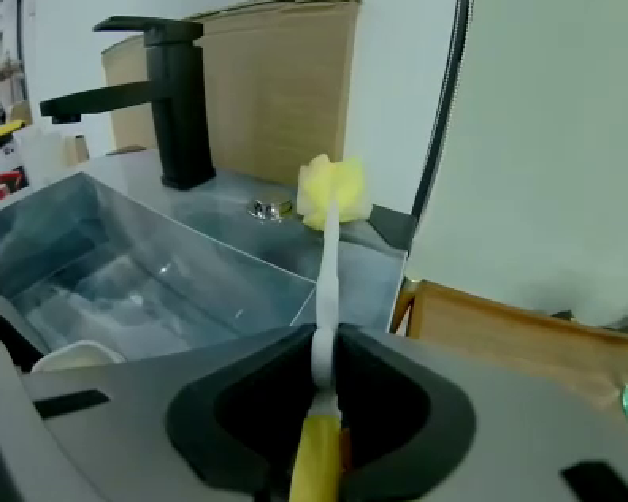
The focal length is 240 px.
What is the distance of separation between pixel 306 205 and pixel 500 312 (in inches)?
12.80

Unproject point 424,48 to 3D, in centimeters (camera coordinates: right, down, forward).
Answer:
(9.9, -17.9, 15.3)

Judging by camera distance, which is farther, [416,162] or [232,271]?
[416,162]

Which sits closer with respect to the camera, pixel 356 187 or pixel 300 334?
pixel 300 334

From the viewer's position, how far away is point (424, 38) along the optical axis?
0.148 metres

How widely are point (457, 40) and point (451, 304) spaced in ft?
1.058

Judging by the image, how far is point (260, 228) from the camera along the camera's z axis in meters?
0.200

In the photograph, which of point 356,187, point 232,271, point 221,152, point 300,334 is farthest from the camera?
point 221,152

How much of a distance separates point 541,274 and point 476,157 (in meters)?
0.256

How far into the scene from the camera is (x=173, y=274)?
270 mm

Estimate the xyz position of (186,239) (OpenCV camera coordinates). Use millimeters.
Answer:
(-115, -7, 206)

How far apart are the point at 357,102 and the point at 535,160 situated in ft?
0.971

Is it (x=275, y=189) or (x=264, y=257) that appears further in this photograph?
(x=275, y=189)

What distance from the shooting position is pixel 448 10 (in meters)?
0.123

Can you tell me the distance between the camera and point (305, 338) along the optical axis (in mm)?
106

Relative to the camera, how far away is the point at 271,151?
0.896ft

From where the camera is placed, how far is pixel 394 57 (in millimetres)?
169

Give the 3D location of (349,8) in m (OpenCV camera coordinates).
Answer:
(0.030, -0.217, 0.147)

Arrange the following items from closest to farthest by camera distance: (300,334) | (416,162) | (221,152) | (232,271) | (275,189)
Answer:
1. (300,334)
2. (232,271)
3. (416,162)
4. (275,189)
5. (221,152)

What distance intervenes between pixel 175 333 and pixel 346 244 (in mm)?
223

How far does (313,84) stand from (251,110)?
8.9cm

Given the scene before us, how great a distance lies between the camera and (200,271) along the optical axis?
0.743 ft

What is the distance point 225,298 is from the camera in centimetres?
23.3
